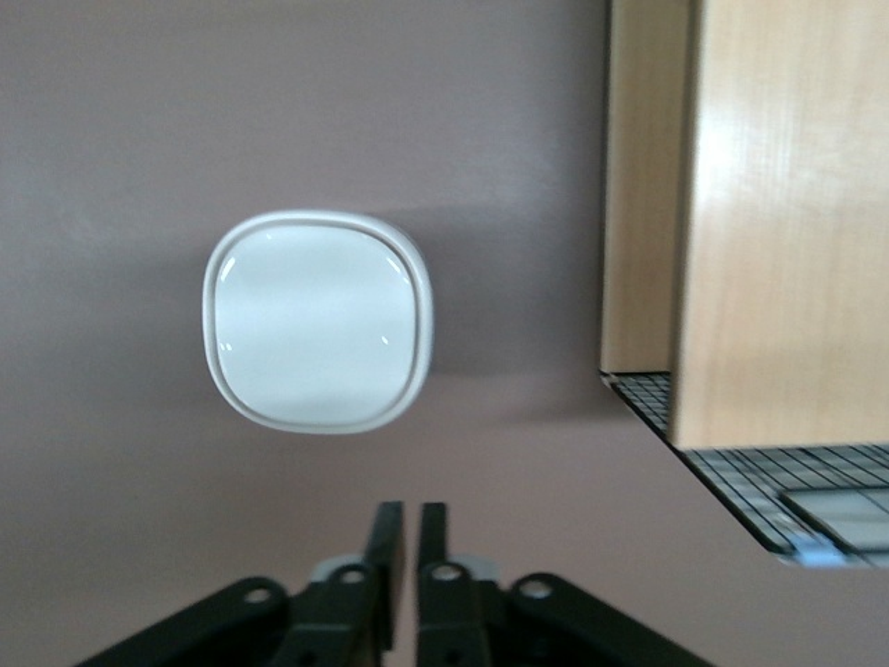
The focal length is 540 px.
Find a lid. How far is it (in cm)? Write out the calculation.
Pixel: (320, 295)
Endpoints: (203, 322), (431, 322)
Apparent size = 431 - 203 = 228 px
True size: about 12.9 cm
Distance from the camera = focal length * true size / apparent size = 540 * 12.9 / 228 = 30.6 cm
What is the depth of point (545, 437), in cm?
46.8
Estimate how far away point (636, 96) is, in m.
0.391
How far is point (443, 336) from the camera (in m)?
0.447
